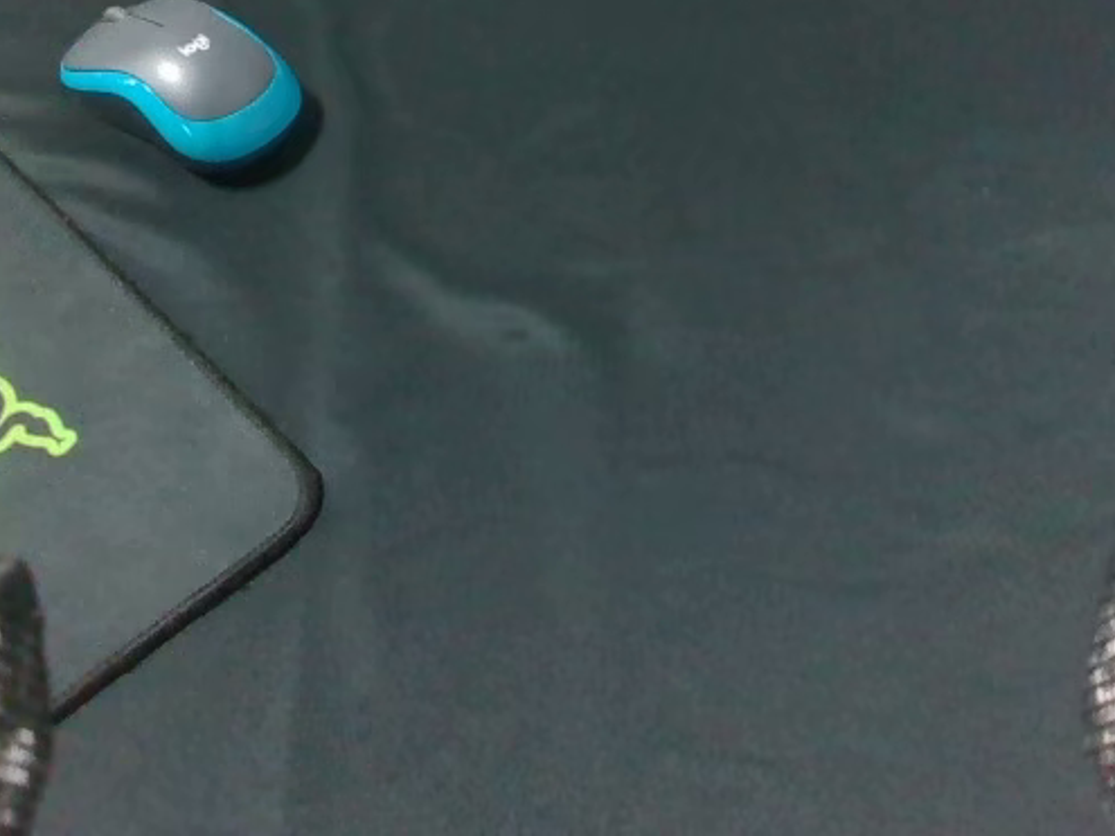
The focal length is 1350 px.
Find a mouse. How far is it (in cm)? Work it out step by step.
Location: (181, 77)
Edge pixels: (97, 20), (286, 133)
Size in the image = sqrt((286 - 97)^2 + (133 - 20)^2) = 220 px
True size: about 8.2 cm
Depth = focal length * true size / size in the image = 1350 * 8.2 / 220 = 50.3 cm
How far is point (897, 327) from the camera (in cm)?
43.5
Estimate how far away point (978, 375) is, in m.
0.421
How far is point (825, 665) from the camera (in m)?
0.363
